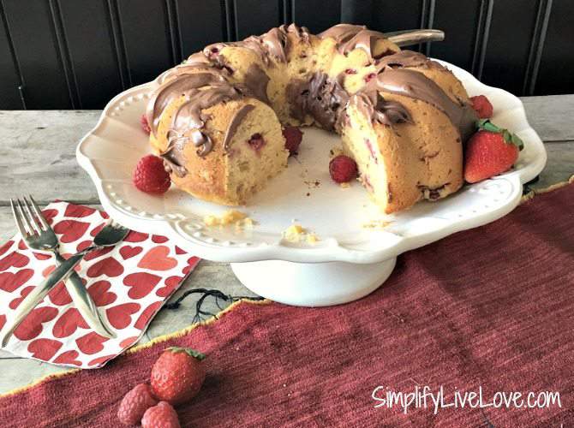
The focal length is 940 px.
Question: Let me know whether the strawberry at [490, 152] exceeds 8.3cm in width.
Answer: no

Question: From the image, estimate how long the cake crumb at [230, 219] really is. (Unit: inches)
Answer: 1.3in

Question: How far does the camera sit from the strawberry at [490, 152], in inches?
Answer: 25.3in

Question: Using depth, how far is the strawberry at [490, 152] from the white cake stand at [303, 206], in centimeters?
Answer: 13.3cm

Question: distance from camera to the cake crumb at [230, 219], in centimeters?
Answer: 62.6cm

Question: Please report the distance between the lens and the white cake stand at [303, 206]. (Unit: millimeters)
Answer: 658mm

